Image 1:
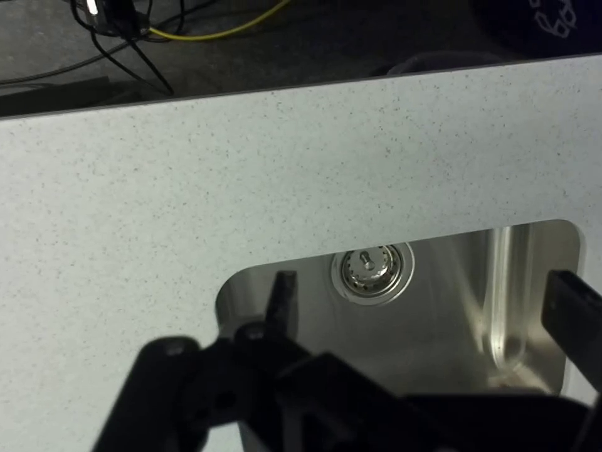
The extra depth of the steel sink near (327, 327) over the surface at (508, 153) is 234 millimeters.
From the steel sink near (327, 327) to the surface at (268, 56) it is 828 millimeters.
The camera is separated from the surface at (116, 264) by 416 millimeters.
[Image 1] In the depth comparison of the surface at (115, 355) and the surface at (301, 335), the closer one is the surface at (115, 355).
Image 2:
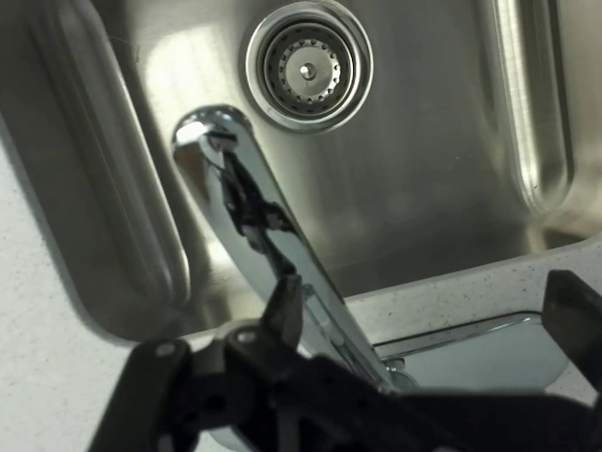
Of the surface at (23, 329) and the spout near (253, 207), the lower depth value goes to the spout near (253, 207).
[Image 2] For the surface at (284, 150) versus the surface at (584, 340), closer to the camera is the surface at (584, 340).
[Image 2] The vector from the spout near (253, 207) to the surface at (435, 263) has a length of 306 millimeters.
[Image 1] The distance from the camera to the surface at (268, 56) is 1219 millimeters.
